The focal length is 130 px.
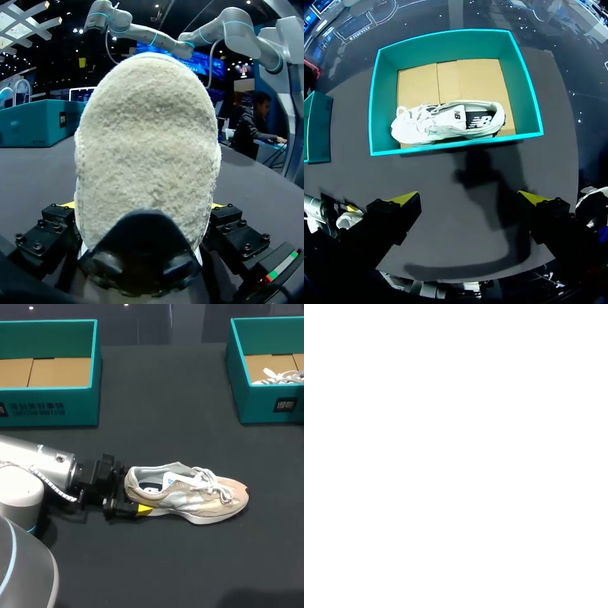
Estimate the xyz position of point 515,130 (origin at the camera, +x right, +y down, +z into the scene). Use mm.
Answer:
(174, -64, 366)

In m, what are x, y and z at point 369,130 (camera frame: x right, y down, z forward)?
(-0.194, -0.046, 0.252)

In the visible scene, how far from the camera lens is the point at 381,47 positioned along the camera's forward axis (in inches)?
15.65

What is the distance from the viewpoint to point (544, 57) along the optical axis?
1.174ft

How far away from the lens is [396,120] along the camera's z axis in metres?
0.318

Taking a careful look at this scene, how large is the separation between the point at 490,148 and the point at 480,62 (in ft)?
0.941

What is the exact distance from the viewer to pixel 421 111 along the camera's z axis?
30.2cm

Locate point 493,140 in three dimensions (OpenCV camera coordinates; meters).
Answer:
(0.067, -0.021, 0.237)

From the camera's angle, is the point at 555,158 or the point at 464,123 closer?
the point at 464,123

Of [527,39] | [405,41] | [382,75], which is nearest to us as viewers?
[405,41]

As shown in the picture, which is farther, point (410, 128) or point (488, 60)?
point (488, 60)

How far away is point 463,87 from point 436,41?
165mm

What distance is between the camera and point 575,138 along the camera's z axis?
1.165 ft

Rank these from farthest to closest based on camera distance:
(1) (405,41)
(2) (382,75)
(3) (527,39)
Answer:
(3) (527,39), (2) (382,75), (1) (405,41)

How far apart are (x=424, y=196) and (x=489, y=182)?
0.199 m

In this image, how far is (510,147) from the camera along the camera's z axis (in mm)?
372

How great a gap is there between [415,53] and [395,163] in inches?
13.43

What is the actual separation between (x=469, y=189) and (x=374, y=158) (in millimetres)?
329

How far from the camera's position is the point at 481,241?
1.246ft

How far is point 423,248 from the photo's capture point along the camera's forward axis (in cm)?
39.3

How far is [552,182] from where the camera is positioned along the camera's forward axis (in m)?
0.363

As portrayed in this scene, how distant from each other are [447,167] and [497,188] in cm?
15.9

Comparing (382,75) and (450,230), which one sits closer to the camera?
(382,75)
